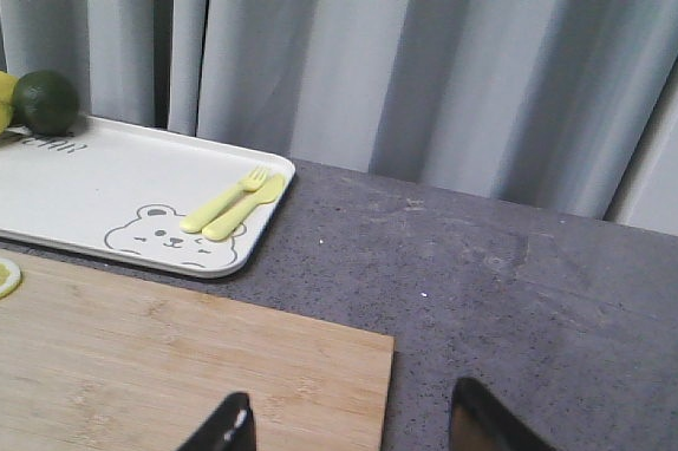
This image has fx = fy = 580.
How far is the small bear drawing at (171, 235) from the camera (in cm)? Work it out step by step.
True size ≈ 10.3 cm
Opposite edges: (127, 224), (235, 251)
Size in the image = √((235 - 127)² + (251 - 224)²) = 111 px
Distance from the camera = focal length × true size / size in the image = 580 × 10.3 / 111 = 53.8 cm
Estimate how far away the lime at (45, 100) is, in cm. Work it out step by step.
True size ≈ 6.9 cm
Opposite edges: (45, 70), (45, 134)
Size in the image = 134 - 70 = 64 px
Distance from the camera = focal length × true size / size in the image = 580 × 6.9 / 64 = 62.5 cm
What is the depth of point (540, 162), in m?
0.74
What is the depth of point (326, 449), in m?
0.34
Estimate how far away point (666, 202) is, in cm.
69.9
